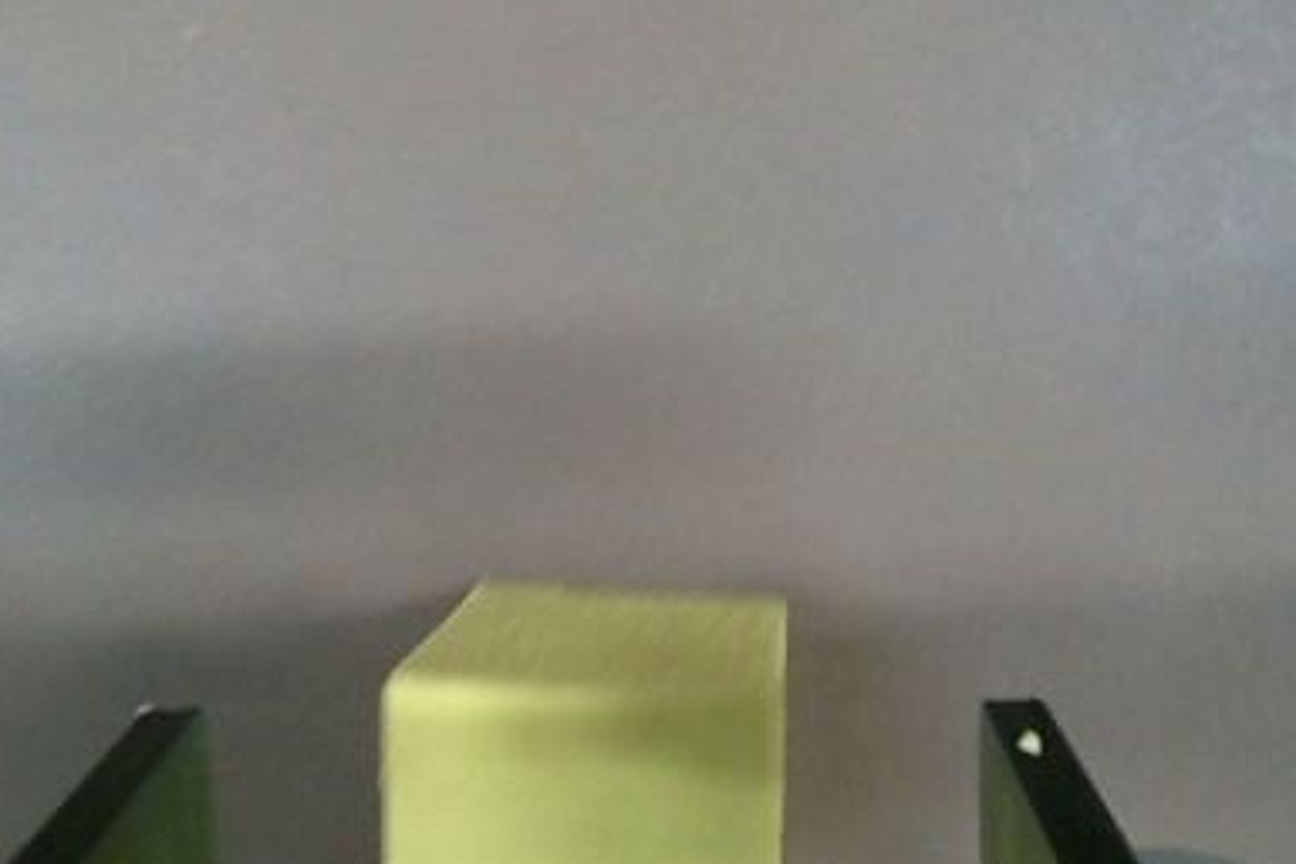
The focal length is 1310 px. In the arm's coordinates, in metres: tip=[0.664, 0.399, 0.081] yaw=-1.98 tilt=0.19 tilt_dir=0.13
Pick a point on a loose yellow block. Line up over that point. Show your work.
Loose yellow block: at (582, 811)
Spot straight below the gripper: (654, 614)
Gap right in the picture ≈ -0.008 m
Gap up in the picture ≈ -0.023 m
Picture right, in the arm's axes = (cos(yaw), sin(yaw)) = (cos(-1.98), sin(-1.98)) = (-0.398, -0.917)
Picture up, in the arm's axes = (-sin(yaw), cos(yaw)) = (0.917, -0.398)
Move = gap right × picture right + gap up × picture up = -0.008 × (-0.398, -0.917) + (-0.023) × (0.917, -0.398) = (-0.018, 0.016) m
New position = tip + move = (0.664, 0.399) + (-0.018, 0.016) = (0.646, 0.415) m
Length of the move = √((-0.018)² + 0.016²) = 0.024 m
Already lined up (within 0.02 m)? 0.024 ≥ 0.02, so no
